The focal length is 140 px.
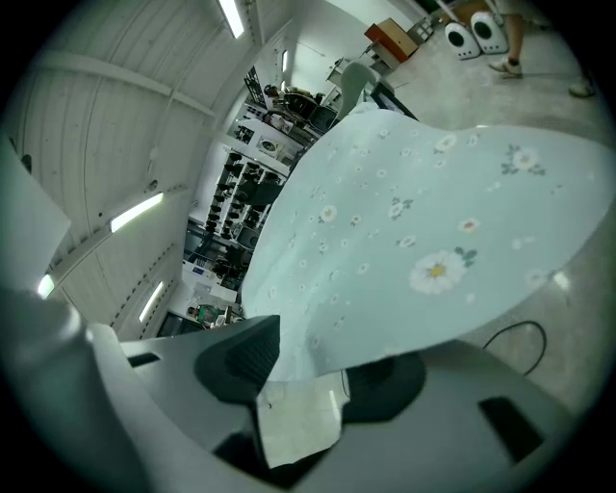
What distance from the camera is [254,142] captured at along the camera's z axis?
6.455m

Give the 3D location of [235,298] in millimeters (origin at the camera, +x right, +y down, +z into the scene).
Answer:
(-2711, 2050, 4890)

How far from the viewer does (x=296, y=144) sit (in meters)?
4.551

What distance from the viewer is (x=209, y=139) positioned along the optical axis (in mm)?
2541

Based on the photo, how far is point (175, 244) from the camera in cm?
346.6

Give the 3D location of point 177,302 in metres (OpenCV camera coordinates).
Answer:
(-4.511, 2.035, 3.804)

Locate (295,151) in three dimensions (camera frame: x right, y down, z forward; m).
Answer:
(-0.474, -3.350, 4.732)

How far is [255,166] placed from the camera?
259.5 centimetres

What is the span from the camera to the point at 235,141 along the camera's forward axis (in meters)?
2.666

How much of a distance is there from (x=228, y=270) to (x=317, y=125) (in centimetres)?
613.9

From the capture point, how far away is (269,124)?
3.985 meters

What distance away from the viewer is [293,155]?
4810 millimetres

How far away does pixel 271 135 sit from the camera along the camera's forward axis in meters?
4.342

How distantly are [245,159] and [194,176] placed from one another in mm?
1679
